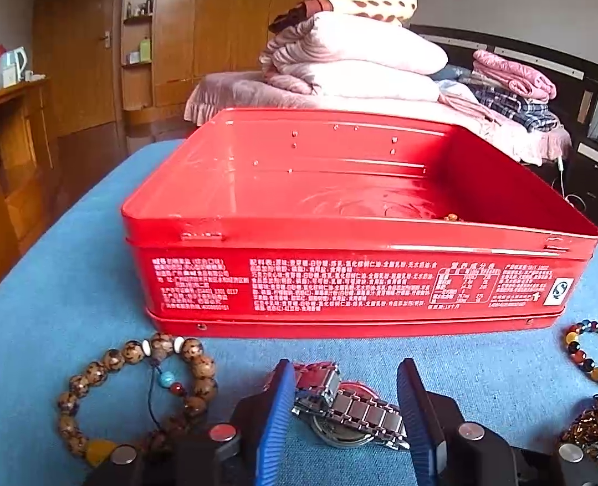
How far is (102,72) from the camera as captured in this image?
2.809m

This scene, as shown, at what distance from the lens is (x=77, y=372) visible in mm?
137

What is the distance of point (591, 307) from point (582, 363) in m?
0.071

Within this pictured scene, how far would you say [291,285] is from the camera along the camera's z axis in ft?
0.475

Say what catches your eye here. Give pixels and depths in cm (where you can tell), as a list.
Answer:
- metal watch (349, 409): 11.7 cm
- open red tin (357, 235): 13.1 cm
- brown bead bracelet (136, 395)

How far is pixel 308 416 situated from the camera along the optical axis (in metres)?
0.124

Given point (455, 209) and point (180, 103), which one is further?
point (180, 103)

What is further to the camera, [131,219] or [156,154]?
[156,154]

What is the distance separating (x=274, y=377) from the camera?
0.102m

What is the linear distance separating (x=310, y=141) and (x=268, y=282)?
0.742 ft

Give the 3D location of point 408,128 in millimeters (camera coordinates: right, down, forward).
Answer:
(108, -120, 324)

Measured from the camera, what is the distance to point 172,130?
2.883 metres

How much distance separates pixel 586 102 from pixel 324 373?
2626 mm

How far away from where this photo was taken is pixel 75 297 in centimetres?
18.3

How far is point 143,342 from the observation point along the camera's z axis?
149mm

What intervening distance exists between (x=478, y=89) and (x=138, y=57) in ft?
9.600

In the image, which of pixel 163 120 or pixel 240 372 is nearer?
pixel 240 372

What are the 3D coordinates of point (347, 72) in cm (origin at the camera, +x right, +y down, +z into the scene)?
(15.0, -60.3, 108.9)
